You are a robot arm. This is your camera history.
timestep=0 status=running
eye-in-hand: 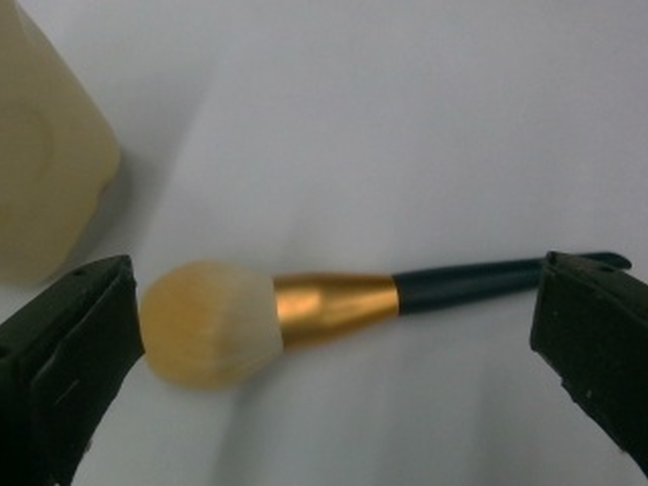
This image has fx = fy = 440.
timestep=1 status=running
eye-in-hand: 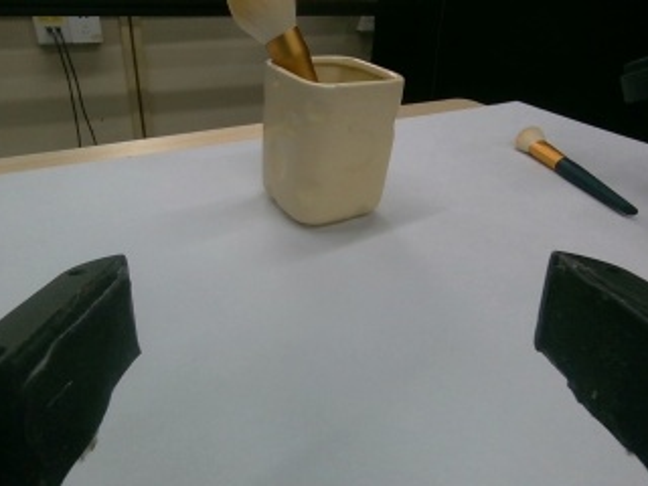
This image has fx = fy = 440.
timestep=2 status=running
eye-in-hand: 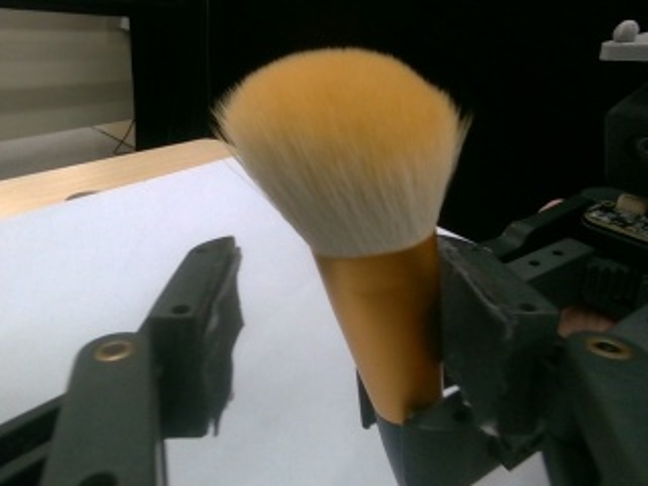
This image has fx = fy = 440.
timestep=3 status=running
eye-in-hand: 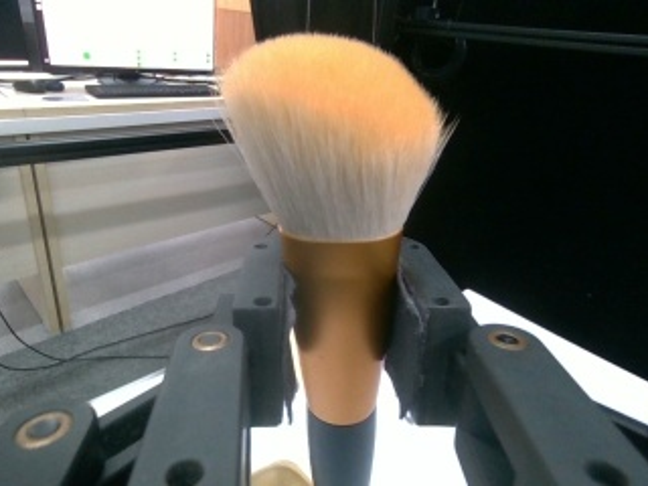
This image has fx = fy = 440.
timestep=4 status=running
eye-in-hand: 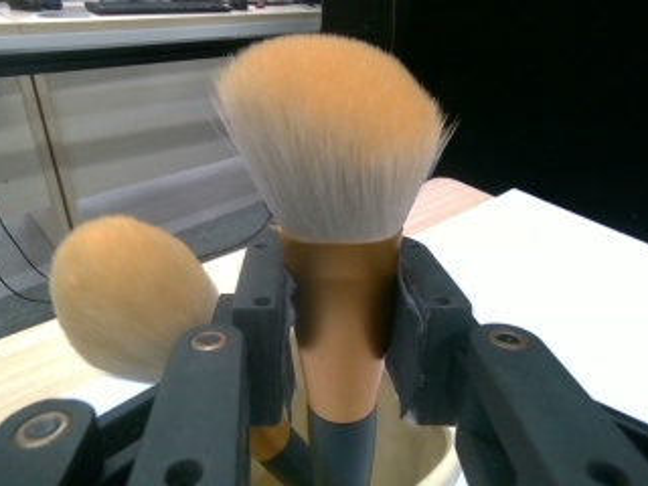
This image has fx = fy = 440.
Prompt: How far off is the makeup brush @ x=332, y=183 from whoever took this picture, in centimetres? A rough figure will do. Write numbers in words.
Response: eight centimetres

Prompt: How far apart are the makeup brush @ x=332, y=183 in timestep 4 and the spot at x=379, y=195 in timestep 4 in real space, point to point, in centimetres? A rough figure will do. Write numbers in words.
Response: one centimetre

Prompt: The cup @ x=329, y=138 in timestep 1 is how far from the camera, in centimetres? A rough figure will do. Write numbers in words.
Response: thirty centimetres

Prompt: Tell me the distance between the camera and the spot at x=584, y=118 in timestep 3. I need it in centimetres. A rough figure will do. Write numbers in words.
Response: ninety-four centimetres

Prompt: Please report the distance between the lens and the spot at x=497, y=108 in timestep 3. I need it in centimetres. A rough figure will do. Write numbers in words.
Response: one hundred seven centimetres

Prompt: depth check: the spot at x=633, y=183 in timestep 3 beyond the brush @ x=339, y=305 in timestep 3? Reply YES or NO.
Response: YES

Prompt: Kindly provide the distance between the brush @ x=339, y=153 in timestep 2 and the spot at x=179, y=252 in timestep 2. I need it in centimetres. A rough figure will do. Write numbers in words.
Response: thirty-one centimetres

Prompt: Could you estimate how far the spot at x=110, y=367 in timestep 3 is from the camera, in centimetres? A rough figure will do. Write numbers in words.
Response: one hundred twenty-eight centimetres

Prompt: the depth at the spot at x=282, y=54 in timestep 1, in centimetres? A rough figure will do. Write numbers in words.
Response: thirty centimetres

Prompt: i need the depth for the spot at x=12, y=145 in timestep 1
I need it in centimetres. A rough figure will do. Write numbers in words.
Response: one hundred twenty-two centimetres

